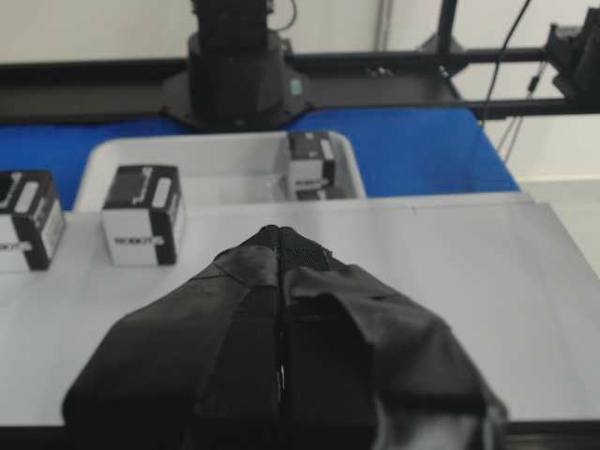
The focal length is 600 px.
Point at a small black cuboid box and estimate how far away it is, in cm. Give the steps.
Position in the image: (32, 217)
Endpoints: (32, 171), (32, 270)
Apparent size = 270 - 171 = 99 px
Real size: about 7.6 cm
Distance = focal length * real size / apparent size = 600 * 7.6 / 99 = 46.1 cm
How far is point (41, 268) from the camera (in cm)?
45.1
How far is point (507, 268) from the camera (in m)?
0.458
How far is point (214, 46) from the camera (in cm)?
72.6
